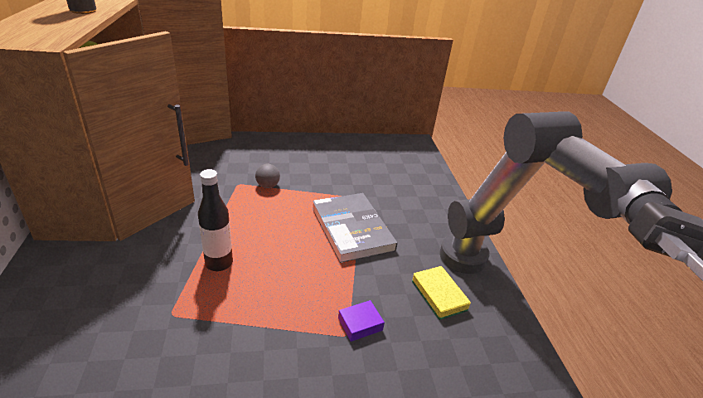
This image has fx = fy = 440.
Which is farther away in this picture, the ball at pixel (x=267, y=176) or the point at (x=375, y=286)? the ball at pixel (x=267, y=176)
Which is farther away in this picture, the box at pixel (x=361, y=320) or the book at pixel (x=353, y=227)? the book
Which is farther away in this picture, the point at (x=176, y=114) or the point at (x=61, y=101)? the point at (x=176, y=114)
